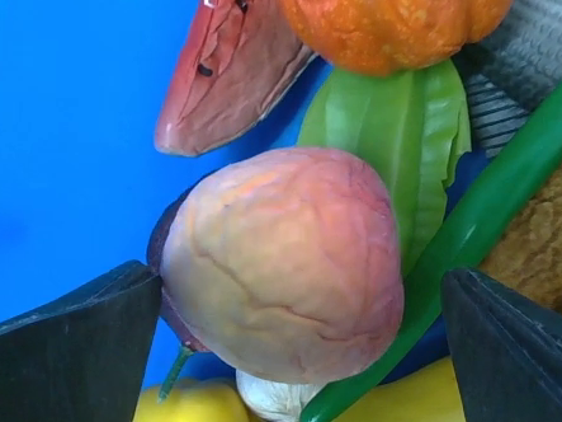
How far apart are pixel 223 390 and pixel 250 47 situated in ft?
0.39

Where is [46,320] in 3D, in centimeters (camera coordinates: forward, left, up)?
(9.7, 4.1, -1.9)

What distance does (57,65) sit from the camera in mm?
136

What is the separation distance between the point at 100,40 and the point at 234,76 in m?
0.05

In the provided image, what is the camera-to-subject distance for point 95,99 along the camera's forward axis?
0.493 ft

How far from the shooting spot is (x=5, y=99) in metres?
0.12

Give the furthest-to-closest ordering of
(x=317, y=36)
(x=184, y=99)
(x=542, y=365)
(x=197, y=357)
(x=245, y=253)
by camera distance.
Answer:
(x=197, y=357)
(x=184, y=99)
(x=317, y=36)
(x=245, y=253)
(x=542, y=365)

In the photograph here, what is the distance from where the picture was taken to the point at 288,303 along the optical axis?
121 millimetres

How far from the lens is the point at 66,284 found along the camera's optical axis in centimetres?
15.5

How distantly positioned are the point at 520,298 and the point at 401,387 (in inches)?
3.15

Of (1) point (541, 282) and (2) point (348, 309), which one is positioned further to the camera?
(1) point (541, 282)

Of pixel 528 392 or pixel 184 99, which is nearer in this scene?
pixel 528 392

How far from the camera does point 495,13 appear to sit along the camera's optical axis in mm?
143

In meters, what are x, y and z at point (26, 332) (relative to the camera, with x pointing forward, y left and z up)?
(0.093, 0.042, -0.020)

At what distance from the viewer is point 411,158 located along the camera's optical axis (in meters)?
0.17

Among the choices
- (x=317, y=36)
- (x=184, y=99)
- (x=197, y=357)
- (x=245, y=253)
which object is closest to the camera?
(x=245, y=253)

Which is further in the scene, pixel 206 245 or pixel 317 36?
pixel 317 36

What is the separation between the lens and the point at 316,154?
13.5cm

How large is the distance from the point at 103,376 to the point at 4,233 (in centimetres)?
4.3

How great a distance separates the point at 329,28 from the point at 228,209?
58 millimetres

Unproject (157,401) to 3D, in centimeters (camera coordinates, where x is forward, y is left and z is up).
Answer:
(19.4, 4.3, -6.7)

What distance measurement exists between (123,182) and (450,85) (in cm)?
10.8

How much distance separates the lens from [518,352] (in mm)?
97
